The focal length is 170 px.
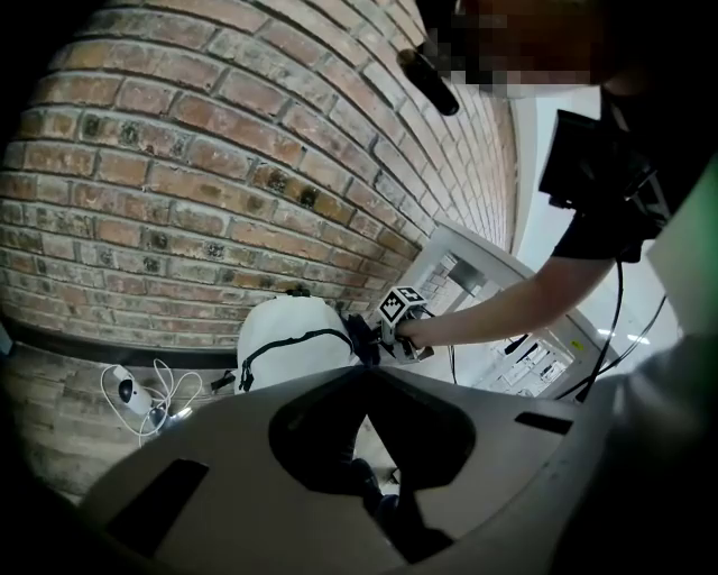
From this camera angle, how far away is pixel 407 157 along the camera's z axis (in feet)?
1.203

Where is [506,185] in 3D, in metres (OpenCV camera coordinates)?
(0.873, -0.607, 0.747)

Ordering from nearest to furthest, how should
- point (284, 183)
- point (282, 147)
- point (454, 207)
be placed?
point (282, 147)
point (284, 183)
point (454, 207)

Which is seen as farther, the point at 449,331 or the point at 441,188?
the point at 441,188

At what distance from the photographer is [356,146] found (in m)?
0.293

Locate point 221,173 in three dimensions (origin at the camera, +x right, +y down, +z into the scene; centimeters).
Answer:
(-23.3, -18.8, 20.2)

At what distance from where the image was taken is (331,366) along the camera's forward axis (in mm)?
354

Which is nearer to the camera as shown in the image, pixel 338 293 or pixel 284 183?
pixel 284 183

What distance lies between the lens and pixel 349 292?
0.592 metres

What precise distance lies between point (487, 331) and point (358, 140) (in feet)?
1.423

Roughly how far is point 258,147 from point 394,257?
503 millimetres

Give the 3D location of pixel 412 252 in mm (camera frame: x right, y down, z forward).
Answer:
(197, -133, 643)

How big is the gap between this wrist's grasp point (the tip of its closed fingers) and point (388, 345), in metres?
0.290

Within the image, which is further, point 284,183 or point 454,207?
point 454,207

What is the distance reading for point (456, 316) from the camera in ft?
0.915

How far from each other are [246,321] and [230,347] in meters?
0.234

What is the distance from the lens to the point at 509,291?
0.216 m

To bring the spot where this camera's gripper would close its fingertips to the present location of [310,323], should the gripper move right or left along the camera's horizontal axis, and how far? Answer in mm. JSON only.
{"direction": "left", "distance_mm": 118}

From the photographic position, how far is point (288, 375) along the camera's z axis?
0.983ft

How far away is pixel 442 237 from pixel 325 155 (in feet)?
1.179

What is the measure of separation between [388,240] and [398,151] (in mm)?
262

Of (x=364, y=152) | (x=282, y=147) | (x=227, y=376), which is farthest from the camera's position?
(x=227, y=376)

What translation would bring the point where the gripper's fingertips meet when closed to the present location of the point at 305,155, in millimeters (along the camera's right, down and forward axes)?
(-112, -296, 150)

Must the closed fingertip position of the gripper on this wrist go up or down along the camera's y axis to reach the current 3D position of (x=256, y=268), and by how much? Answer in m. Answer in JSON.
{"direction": "up", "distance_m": 0.093}

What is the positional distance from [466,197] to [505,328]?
63.2 centimetres

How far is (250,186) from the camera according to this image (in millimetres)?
245

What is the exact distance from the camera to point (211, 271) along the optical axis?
0.956 ft
